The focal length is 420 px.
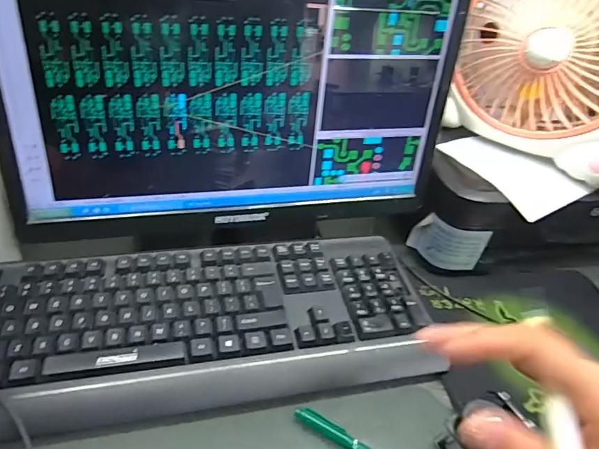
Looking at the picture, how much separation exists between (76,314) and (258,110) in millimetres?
250

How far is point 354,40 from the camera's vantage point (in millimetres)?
386

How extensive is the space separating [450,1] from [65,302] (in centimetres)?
45.8

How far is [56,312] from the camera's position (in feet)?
1.203

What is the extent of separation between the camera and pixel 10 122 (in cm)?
33.0

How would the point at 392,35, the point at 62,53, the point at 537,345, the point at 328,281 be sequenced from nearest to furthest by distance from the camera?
the point at 537,345 < the point at 62,53 < the point at 392,35 < the point at 328,281

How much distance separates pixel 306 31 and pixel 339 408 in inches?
13.18

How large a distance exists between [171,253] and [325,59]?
0.249 metres

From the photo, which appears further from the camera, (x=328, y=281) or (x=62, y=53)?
(x=328, y=281)

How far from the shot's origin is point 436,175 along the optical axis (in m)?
0.493

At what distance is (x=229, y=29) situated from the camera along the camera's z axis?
344 mm

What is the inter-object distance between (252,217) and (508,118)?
320 mm

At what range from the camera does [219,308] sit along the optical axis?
1.314ft

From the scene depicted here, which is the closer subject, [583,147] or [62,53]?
[62,53]

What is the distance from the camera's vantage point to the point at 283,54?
371mm

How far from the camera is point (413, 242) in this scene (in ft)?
1.761

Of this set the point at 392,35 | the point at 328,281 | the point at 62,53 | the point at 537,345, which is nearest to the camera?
the point at 537,345

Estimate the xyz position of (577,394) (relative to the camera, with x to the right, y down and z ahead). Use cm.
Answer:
(13.1, 8.0, 22.6)

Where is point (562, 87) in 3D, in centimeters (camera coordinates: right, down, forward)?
(27.3, -14.5, 45.3)

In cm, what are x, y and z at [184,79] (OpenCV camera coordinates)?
(-10.4, -13.0, 35.6)

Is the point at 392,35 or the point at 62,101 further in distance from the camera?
the point at 392,35

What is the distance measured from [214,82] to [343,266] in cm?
23.5

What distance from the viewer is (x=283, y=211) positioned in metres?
0.583
